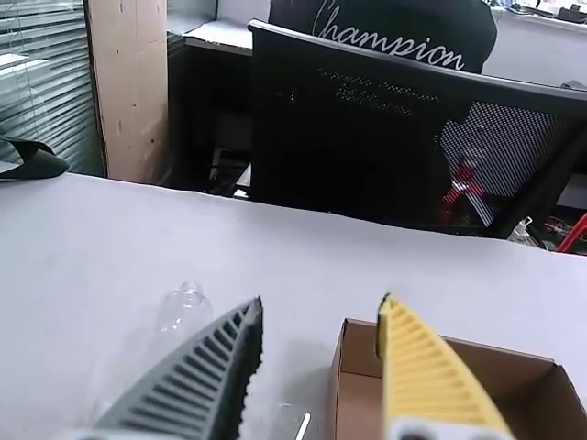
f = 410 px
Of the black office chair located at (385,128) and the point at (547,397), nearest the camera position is the point at (547,397).
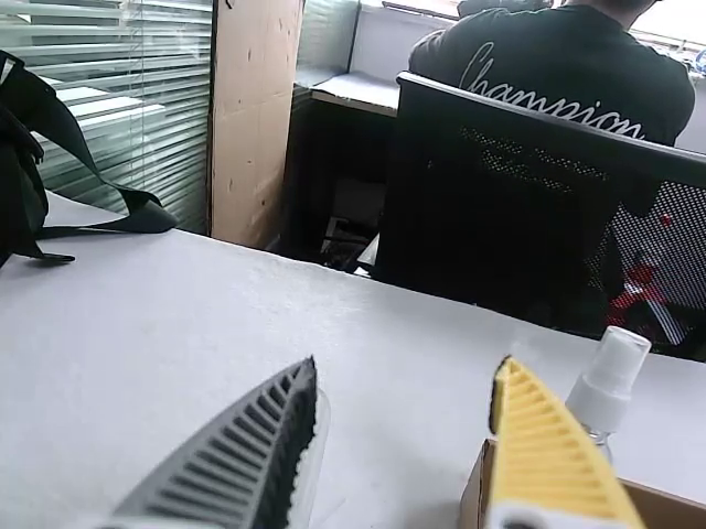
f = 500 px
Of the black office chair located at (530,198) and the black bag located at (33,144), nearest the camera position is the black bag.
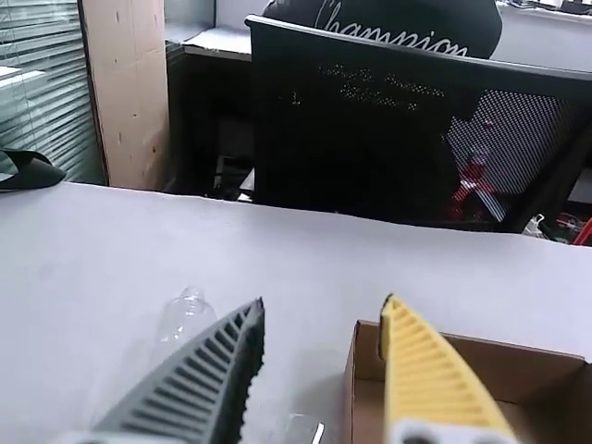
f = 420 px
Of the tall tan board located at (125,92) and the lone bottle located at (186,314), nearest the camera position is the lone bottle.
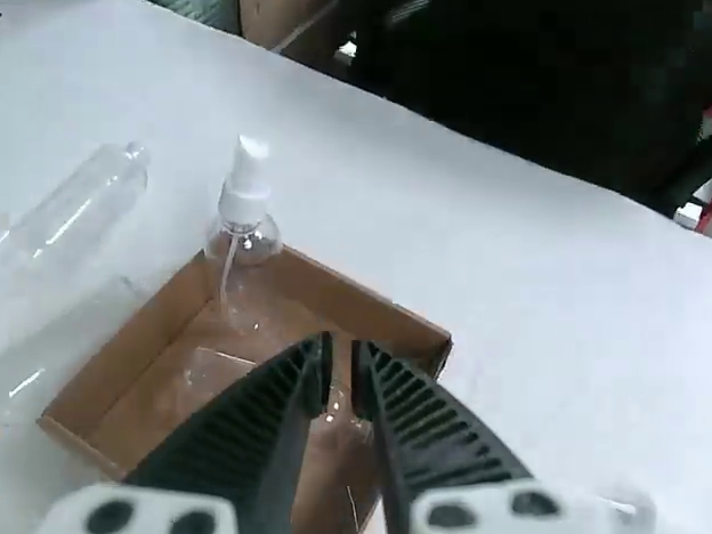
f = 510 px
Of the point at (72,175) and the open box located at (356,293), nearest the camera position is the open box located at (356,293).
